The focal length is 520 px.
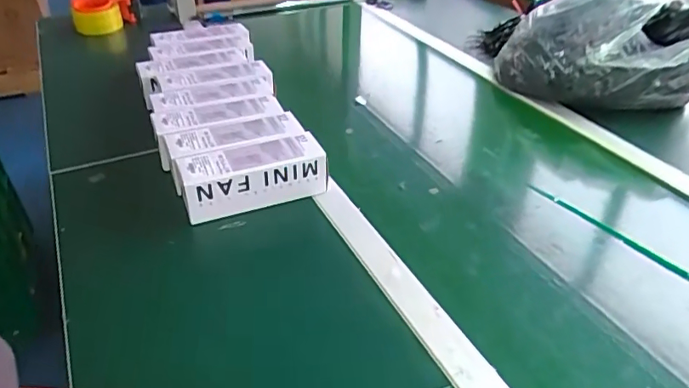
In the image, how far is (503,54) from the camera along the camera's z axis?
949 mm

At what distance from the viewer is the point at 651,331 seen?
0.511 meters

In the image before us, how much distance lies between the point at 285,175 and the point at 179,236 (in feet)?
0.495

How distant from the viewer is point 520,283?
0.563 m

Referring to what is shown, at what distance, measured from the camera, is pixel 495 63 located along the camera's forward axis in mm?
977

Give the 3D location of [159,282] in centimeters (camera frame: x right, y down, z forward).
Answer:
(-25.3, 12.2, 70.5)

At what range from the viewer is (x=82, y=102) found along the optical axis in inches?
49.31

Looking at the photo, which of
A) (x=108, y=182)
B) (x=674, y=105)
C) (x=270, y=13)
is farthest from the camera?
(x=270, y=13)

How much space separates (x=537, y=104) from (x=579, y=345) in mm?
492

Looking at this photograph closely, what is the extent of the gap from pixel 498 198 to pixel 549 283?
0.461 ft

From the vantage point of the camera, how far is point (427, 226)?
0.643 meters

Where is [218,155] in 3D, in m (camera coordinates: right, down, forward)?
(-0.157, -0.048, 0.640)

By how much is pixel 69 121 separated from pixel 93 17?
0.295 m

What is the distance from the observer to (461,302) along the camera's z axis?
556 millimetres

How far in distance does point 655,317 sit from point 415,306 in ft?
0.803

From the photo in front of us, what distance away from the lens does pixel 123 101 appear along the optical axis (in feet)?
3.904

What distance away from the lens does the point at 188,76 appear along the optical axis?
829mm

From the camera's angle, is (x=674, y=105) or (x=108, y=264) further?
(x=674, y=105)

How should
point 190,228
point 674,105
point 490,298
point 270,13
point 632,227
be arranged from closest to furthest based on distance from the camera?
point 490,298, point 190,228, point 674,105, point 632,227, point 270,13

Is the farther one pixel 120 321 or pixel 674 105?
pixel 674 105

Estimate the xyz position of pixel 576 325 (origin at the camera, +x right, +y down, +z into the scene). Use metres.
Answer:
(0.235, 0.133, 0.523)

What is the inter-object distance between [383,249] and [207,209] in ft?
0.695
